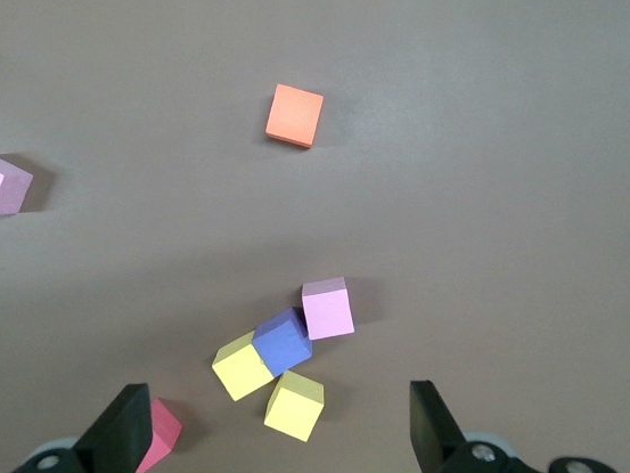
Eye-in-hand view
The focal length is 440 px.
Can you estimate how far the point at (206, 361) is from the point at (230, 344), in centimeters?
4.7 cm
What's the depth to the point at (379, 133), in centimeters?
60.4 cm
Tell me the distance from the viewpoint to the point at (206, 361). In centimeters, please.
64.5 cm
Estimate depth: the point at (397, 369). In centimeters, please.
65.0 cm
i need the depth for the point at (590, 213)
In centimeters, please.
62.0 cm
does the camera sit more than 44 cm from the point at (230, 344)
yes
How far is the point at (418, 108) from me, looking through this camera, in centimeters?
60.0 cm
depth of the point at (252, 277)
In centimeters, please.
63.0 cm
